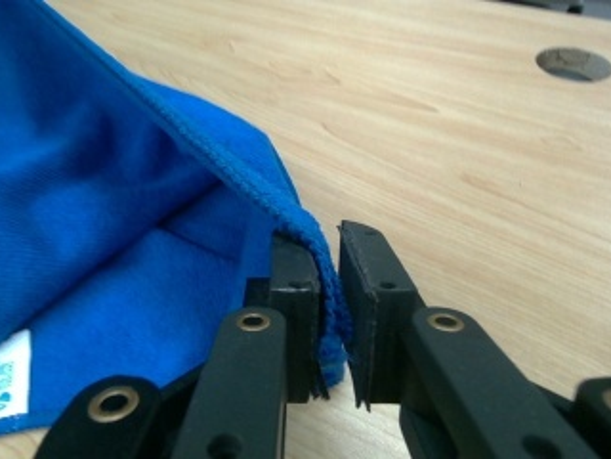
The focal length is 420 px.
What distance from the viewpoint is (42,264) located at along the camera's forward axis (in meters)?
0.173

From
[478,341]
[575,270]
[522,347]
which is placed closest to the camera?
[478,341]

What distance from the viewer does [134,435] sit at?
49mm

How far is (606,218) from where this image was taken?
0.210 m

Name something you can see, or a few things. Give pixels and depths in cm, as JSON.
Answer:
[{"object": "fabric", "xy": [73, 220], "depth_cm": 18.6}, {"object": "white label", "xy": [0, 375], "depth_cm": 16.2}]

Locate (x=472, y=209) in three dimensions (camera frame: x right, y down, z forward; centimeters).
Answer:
(8.6, -1.0, 21.7)

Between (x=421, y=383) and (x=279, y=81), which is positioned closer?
(x=421, y=383)

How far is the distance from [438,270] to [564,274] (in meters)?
0.055

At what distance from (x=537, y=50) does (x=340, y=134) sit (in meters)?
0.183

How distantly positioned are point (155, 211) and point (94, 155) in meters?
0.041

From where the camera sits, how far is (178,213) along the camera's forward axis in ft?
0.685

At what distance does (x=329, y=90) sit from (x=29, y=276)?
0.711 ft

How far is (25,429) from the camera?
147 millimetres

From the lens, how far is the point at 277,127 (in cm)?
26.7

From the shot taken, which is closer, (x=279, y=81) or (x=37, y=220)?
(x=37, y=220)

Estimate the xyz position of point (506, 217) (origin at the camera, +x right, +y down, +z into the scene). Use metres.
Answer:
(0.101, -0.006, 0.213)

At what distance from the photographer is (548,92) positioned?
0.931ft

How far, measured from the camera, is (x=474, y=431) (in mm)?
48
